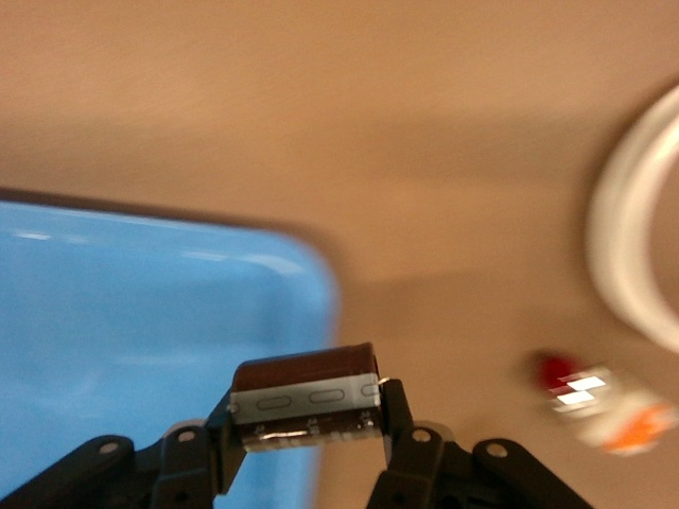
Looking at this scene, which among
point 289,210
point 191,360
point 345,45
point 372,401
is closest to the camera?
point 372,401

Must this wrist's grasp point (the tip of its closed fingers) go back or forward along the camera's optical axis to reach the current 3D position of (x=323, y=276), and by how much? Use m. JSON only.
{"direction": "forward", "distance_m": 0.055}

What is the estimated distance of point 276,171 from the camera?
0.214 metres

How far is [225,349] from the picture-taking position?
243 millimetres

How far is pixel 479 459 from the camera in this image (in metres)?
0.105

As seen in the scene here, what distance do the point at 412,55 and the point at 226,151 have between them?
0.340ft

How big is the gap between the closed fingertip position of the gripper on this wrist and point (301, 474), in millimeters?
110

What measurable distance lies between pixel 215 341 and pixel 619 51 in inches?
10.30

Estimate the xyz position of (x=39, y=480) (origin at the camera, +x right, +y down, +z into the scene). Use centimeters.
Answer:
(-7.1, 5.2, 9.5)

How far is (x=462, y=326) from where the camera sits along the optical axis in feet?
0.800

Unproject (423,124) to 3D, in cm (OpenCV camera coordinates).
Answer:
(4.1, -6.8, 20.9)

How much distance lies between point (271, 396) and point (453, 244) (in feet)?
0.463

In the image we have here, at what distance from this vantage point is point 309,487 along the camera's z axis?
0.907ft

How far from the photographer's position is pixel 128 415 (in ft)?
0.835

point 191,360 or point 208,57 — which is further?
point 191,360

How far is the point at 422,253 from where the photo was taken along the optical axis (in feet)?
0.753

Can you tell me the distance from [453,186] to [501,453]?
14.5 centimetres

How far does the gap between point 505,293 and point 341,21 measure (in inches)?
6.65

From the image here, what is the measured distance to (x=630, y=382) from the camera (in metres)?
0.258

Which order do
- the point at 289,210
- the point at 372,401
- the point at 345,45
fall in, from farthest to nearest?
the point at 289,210 > the point at 345,45 > the point at 372,401

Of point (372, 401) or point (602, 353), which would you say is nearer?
point (372, 401)

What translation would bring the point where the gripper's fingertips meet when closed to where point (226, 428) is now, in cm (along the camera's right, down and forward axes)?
(-2.5, -1.1, -4.1)

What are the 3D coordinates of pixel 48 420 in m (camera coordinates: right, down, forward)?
(-0.184, 0.101, 0.254)

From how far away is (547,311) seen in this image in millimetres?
242

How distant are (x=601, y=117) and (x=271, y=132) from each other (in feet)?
0.554

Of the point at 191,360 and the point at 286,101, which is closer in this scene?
the point at 286,101

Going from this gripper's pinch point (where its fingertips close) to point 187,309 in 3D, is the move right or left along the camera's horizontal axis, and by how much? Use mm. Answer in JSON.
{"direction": "left", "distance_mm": 79}
